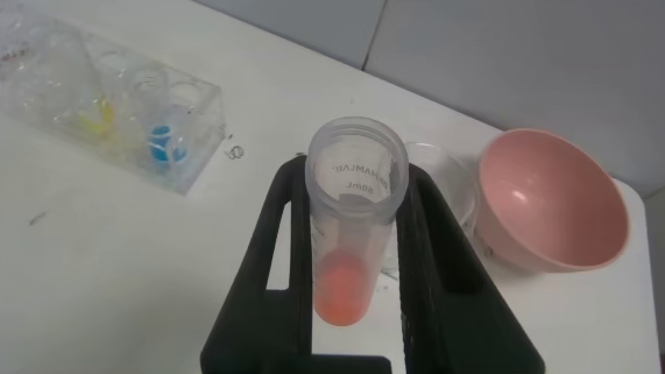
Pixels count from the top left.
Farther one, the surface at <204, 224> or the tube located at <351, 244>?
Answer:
the surface at <204, 224>
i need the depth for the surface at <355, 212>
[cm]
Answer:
approx. 10.7 cm
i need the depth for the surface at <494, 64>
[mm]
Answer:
approx. 428 mm
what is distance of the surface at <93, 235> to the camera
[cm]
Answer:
approx. 32.3 cm
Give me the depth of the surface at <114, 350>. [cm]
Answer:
approx. 28.4 cm
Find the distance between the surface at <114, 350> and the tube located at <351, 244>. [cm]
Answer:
approx. 26.3 cm
